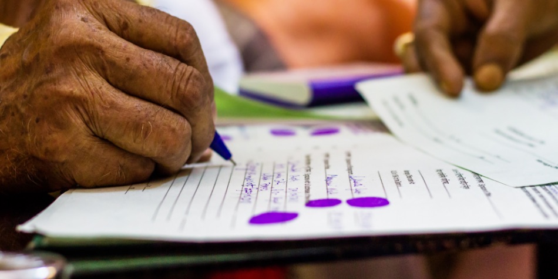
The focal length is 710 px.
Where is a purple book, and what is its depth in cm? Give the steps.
Location: (313, 84)
Opposite edges: (239, 93), (402, 71)
Size in pixels = sqrt((402 - 239)**2 + (93 - 71)**2) = 164 px
True size ~ 11.8 cm
Depth = focal length * true size / size in pixels = 710 * 11.8 / 164 = 51.1 cm
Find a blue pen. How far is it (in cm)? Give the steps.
Location: (221, 148)
Opposite edges: (213, 137), (235, 165)
Size in pixels = sqrt((235 - 213)**2 + (165 - 137)**2) = 36 px
True size ~ 1.8 cm
Depth = focal length * true size / size in pixels = 710 * 1.8 / 36 = 35.5 cm
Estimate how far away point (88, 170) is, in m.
0.315
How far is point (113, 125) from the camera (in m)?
0.309
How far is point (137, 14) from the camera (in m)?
0.320
